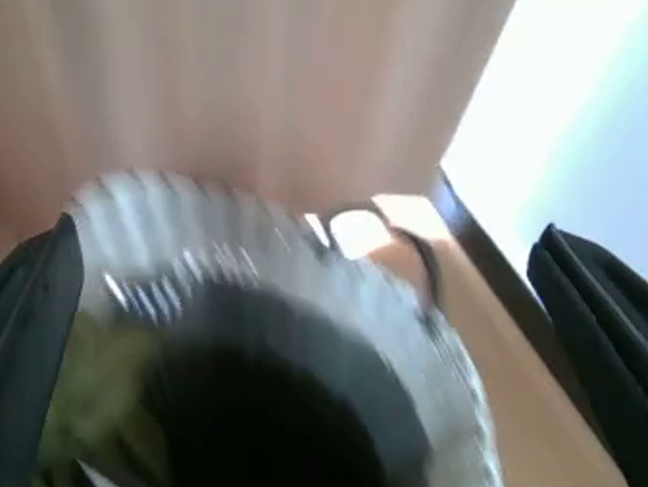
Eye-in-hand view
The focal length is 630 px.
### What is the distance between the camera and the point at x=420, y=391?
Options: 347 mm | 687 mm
687 mm

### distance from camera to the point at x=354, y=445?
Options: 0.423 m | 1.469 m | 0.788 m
0.788 m

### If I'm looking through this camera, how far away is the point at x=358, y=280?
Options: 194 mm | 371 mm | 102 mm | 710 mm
710 mm

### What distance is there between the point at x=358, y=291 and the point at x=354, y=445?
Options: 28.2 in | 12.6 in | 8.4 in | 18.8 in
8.4 in

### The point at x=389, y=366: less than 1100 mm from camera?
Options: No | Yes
Yes

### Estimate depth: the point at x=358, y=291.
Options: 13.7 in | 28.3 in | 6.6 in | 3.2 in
28.3 in

